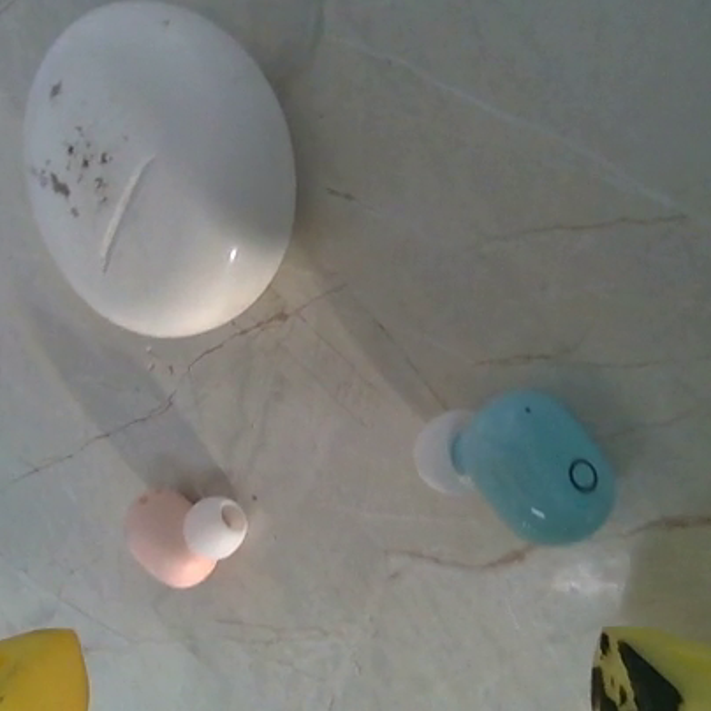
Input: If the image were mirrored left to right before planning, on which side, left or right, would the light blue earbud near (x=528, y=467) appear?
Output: Left.
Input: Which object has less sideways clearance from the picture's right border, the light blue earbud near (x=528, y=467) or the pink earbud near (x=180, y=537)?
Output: The light blue earbud.
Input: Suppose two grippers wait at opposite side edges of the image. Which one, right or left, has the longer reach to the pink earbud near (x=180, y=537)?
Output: Right.
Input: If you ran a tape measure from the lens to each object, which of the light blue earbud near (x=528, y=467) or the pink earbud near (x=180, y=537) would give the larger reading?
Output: The pink earbud.
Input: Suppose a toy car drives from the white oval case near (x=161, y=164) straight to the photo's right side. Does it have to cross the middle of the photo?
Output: Yes.
